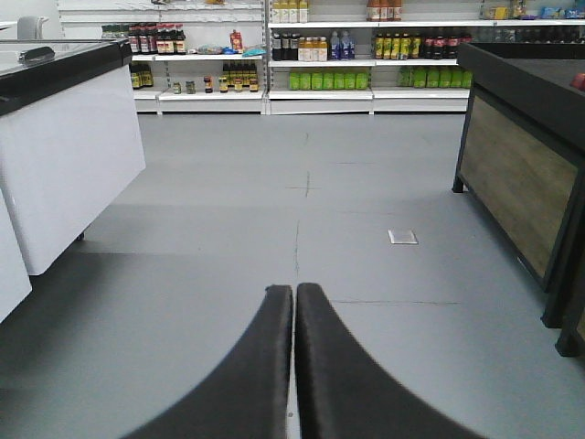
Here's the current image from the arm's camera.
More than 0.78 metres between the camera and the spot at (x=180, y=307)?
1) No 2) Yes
2)
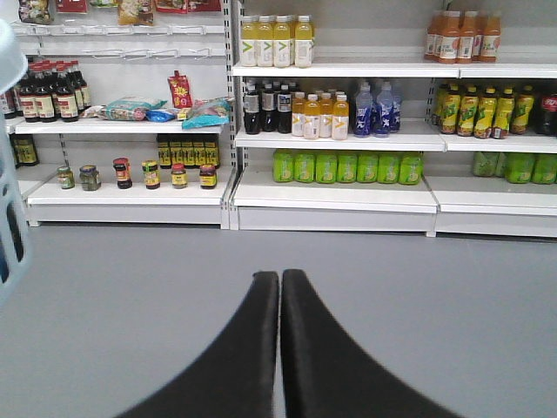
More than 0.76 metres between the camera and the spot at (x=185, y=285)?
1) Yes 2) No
1)
